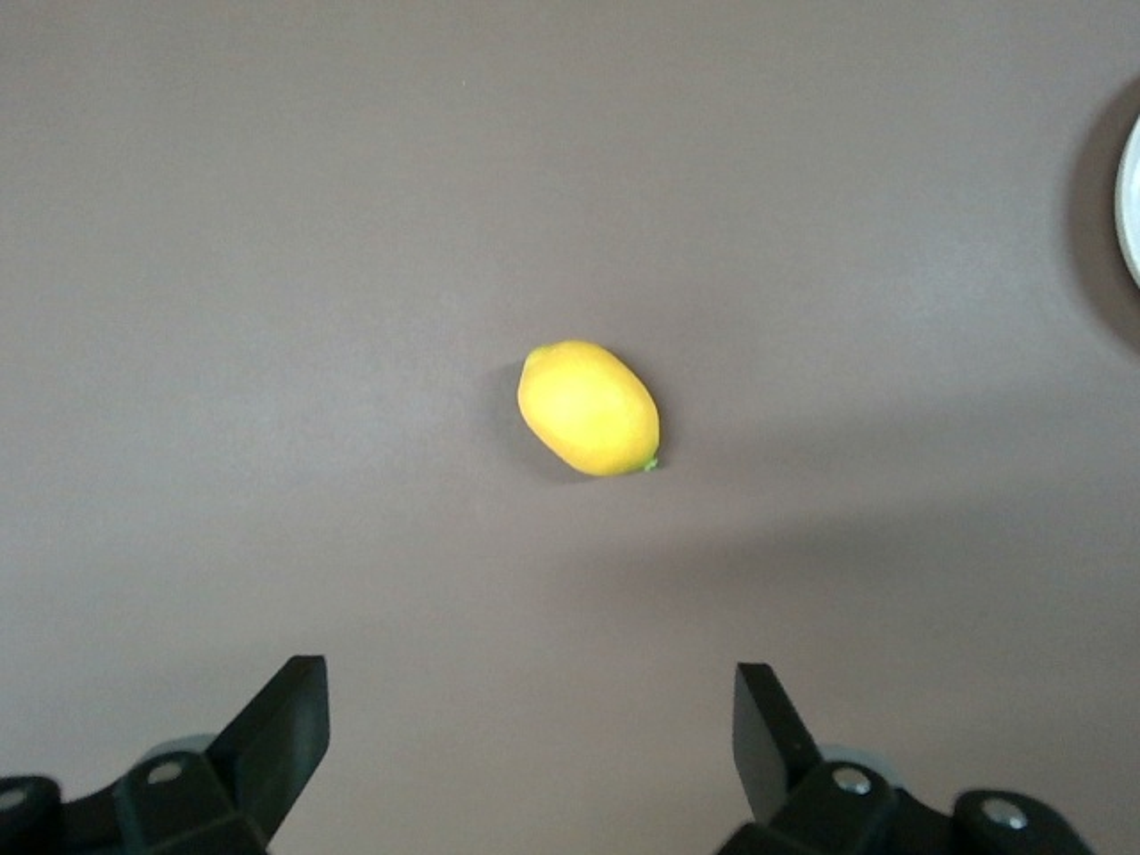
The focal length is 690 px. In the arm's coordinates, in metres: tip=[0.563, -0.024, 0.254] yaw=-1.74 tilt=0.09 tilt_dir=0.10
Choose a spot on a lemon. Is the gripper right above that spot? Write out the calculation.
Lemon: at (583, 401)
Spot straight below the gripper: (570, 538)
Offset right in the picture ≈ 0.011 m
Offset up in the picture ≈ 0.080 m
Picture right, in the arm's axes = (cos(yaw), sin(yaw)) = (cos(-1.74), sin(-1.74)) = (-0.168, -0.986)
Picture up, in the arm's axes = (-sin(yaw), cos(yaw)) = (0.986, -0.168)
Move = offset right × picture right + offset up × picture up = 0.011 × (-0.168, -0.986) + 0.080 × (0.986, -0.168) = (0.077, -0.024) m
New position = tip + move = (0.563, -0.024) + (0.077, -0.024) = (0.640, -0.048) m
Length of the move = √(0.077² + (-0.024)²) = 0.081 m
Lined up (within 0.02 m)? 0.081 ≥ 0.02, so no
